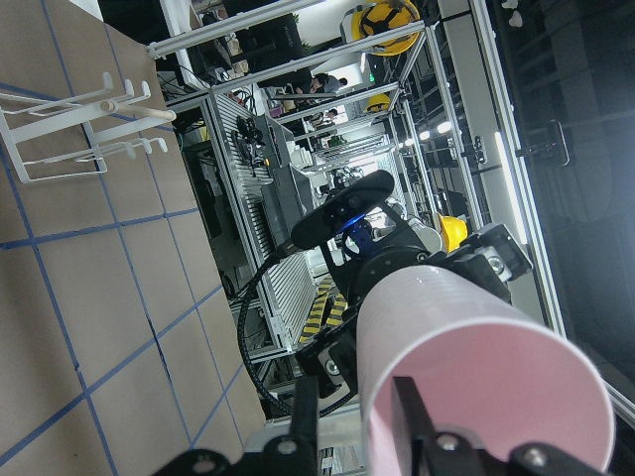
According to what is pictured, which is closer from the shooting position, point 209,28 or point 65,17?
point 65,17

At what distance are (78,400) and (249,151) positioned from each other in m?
1.711

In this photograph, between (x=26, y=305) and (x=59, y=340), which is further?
(x=59, y=340)

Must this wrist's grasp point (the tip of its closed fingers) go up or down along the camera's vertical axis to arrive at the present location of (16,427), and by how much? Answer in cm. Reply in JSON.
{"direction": "down", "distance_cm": 17.1}

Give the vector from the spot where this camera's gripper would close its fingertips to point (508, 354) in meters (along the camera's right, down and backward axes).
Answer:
(0.058, -0.015, -0.011)

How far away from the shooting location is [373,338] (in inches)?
5.94

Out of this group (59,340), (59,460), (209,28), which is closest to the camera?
(59,460)

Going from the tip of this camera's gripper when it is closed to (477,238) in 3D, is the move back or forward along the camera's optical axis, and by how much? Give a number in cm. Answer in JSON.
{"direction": "forward", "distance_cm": 8.5}

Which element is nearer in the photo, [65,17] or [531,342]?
[531,342]

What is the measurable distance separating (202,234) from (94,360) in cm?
65.9

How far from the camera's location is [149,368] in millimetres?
881

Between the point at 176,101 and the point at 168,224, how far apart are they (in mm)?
982

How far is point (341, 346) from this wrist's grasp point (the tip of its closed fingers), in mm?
66

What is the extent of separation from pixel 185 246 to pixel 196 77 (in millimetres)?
1074

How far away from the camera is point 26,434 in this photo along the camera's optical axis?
22.29 inches

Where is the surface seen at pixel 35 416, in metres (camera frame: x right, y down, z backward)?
(-0.366, 0.228, -0.589)

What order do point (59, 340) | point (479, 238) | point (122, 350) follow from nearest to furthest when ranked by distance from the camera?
point (479, 238) → point (59, 340) → point (122, 350)

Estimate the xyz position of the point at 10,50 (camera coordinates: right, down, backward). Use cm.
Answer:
(-49.2, -30.2, -72.6)

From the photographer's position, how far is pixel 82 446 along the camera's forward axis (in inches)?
25.85

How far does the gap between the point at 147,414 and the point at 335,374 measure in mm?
730

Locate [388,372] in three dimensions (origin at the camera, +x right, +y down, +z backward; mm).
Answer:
(19, 36, -125)

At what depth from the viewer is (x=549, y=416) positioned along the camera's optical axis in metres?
0.156

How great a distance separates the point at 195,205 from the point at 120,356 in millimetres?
638

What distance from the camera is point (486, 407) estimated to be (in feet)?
0.590

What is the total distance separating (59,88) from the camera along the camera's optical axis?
2.733ft

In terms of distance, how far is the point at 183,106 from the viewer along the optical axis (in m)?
1.938

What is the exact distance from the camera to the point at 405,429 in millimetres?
133
